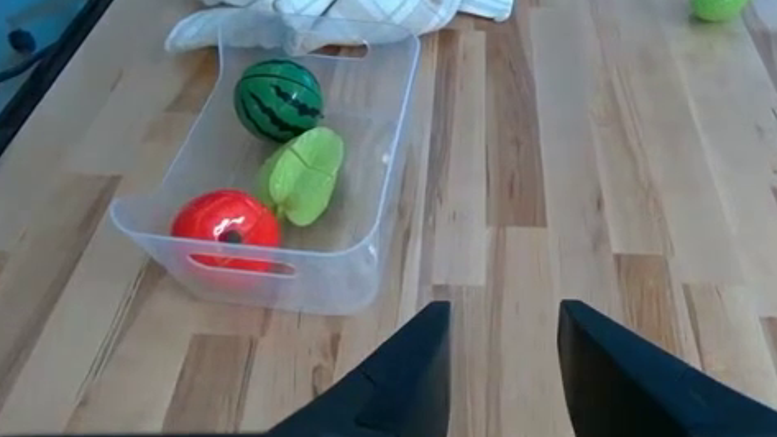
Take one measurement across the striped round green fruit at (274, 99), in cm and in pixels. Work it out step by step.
Physical size ≈ 6.0 cm
Edges: (238, 118), (316, 79)
Apparent size = √((316 - 238)² + (118 - 79)²) = 87 px
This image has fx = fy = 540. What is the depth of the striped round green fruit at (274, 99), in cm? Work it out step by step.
Distance from the camera = focal length · physical size / apparent size = 540 · 6.0 / 87 = 37.2 cm
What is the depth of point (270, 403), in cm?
29.5
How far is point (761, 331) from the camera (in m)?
0.339
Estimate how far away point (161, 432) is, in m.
0.283
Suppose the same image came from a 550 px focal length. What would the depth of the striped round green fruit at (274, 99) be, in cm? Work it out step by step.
Distance from the camera = focal length · physical size / apparent size = 550 · 6.0 / 87 = 37.9 cm
